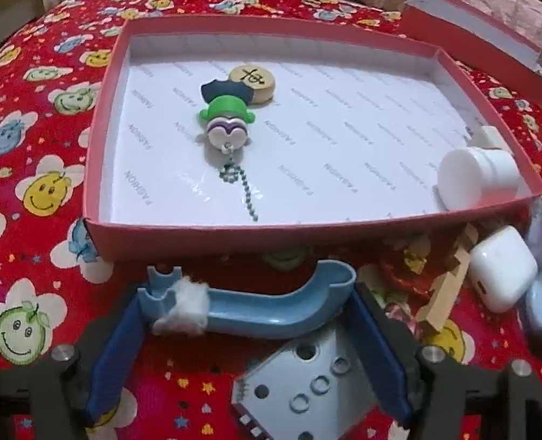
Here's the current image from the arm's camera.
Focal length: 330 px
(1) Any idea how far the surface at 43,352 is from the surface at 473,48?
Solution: 562 mm
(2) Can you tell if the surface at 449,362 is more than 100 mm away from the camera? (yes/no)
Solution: no
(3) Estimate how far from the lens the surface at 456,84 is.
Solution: 248 mm
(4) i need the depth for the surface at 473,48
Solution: 368 mm
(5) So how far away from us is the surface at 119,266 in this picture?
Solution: 130 mm
